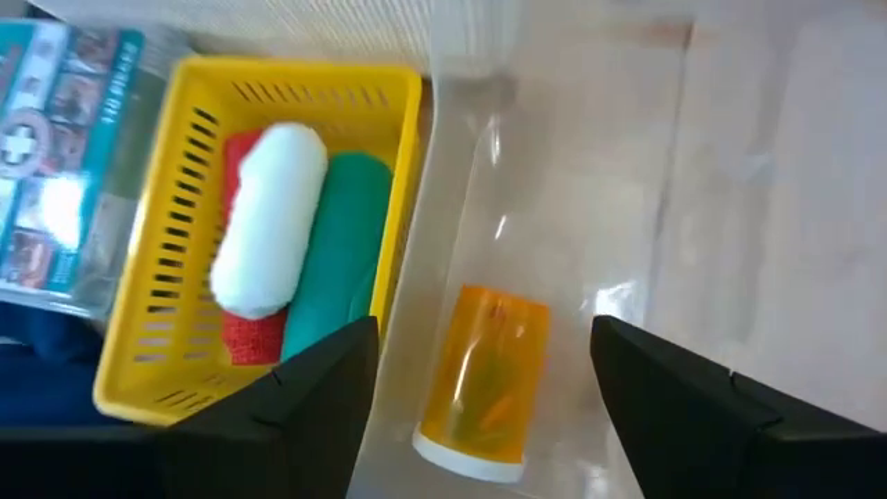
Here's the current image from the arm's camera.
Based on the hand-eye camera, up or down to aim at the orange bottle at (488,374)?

Down

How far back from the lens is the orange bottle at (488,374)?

17.1 cm

